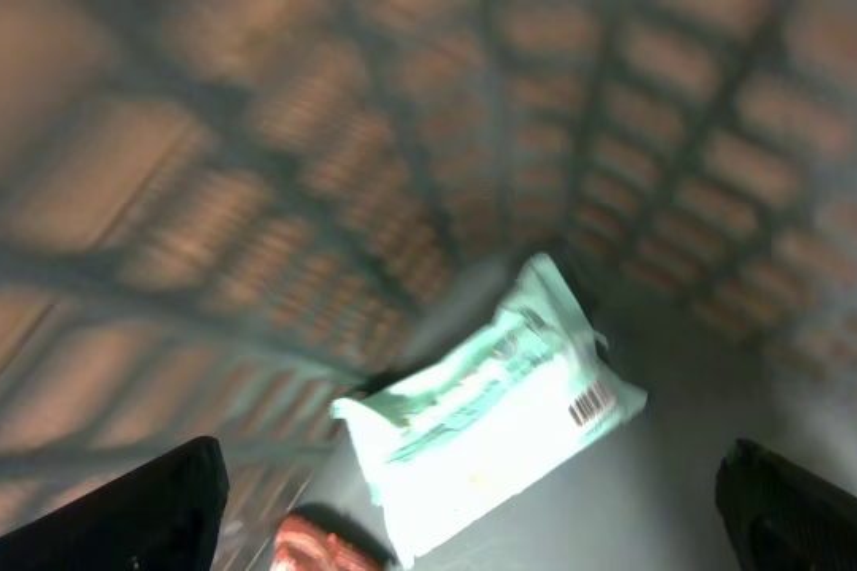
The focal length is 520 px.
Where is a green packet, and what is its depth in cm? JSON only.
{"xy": [464, 433], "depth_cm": 24.1}
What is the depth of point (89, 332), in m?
0.114
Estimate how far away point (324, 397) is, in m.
0.229
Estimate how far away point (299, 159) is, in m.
0.141
